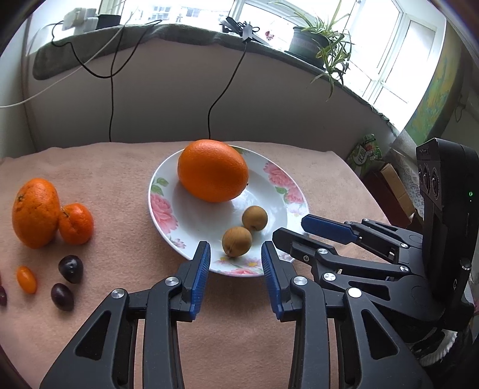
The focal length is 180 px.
**Between the large rough-skinned orange at (x=212, y=169) and the brown fruit at (x=236, y=241), which is tinier in actual size?**
The brown fruit.

**Does the brown fruit at (x=236, y=241) need to move down or up in the image so that it reaches the large rough-skinned orange at (x=212, y=169)?**
Up.

